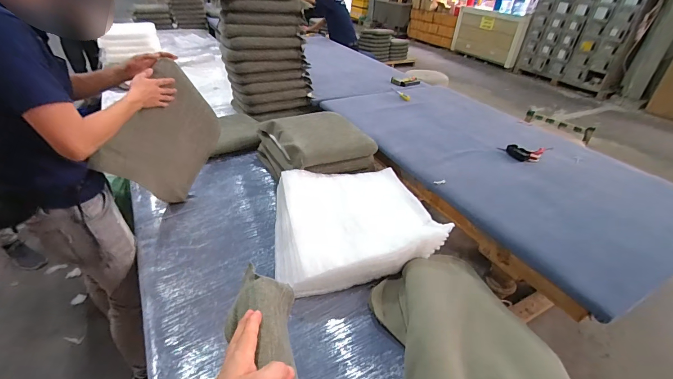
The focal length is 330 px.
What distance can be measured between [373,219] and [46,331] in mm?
1644

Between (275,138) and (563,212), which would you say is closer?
(563,212)

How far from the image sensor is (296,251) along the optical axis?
1.033m

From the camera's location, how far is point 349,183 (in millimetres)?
1378

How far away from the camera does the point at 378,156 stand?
1.596 m

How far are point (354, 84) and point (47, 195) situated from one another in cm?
187.8

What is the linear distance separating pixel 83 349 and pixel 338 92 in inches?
76.08

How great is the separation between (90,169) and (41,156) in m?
0.118

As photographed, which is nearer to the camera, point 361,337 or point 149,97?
point 361,337

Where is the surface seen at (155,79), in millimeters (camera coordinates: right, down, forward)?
(-569, -345, 1042)

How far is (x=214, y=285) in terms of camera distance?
103.5cm

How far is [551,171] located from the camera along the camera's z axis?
1433 mm

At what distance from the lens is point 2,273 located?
5.775ft

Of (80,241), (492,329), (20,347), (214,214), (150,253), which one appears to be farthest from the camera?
(20,347)

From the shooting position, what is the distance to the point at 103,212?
1.025m

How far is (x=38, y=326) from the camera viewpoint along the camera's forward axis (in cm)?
155.6

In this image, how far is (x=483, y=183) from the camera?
4.470ft

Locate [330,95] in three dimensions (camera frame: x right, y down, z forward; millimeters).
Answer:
(-40, -621, 2180)

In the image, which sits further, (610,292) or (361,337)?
(610,292)

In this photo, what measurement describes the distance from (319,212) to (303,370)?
54.0 cm

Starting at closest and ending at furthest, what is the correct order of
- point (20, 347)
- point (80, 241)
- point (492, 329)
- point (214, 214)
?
point (492, 329) < point (80, 241) < point (214, 214) < point (20, 347)

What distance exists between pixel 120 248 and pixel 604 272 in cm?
153.6

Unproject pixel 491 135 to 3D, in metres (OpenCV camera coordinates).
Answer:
(0.827, -0.290, 1.771)
